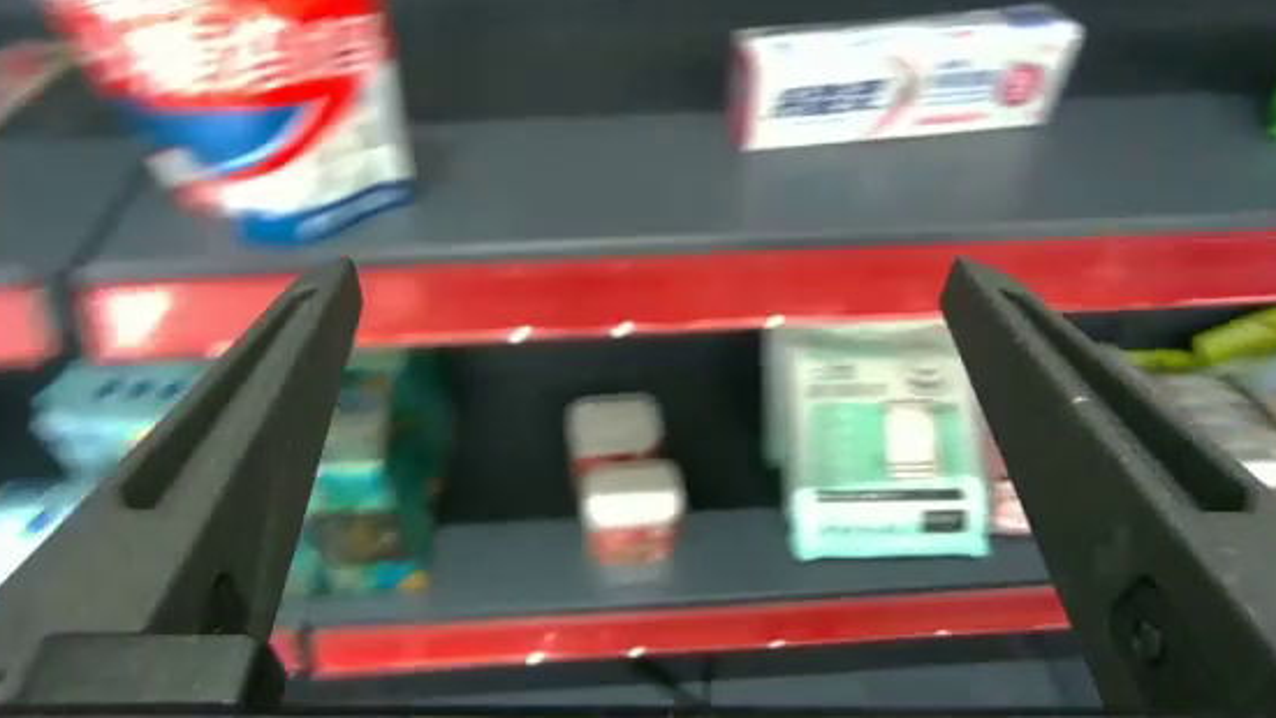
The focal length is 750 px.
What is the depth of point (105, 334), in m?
0.400
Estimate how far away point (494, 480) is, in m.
0.772
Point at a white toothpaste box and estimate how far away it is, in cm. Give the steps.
Pixel: (948, 72)
Endpoints: (902, 22), (912, 136)
Size in pixels = sqrt((912 - 902)^2 + (136 - 22)^2) = 114 px
True size ≈ 6.6 cm
Distance = focal length * true size / size in pixels = 750 * 6.6 / 114 = 43.4 cm
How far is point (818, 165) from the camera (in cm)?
43.3
